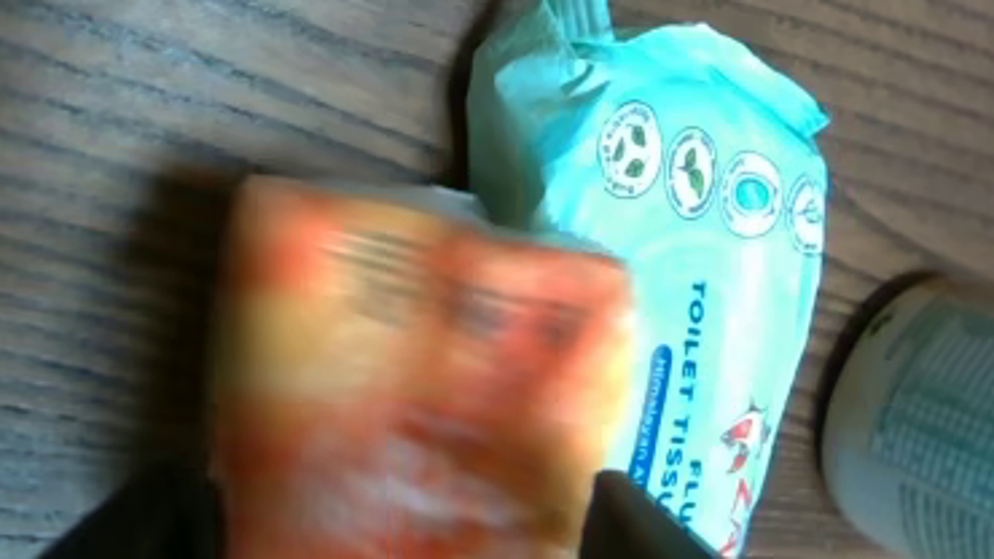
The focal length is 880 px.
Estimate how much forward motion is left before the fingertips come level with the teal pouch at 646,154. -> 4.9 cm
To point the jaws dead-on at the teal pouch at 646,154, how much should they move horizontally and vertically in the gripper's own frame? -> right: 3.9 cm and up: 2.1 cm
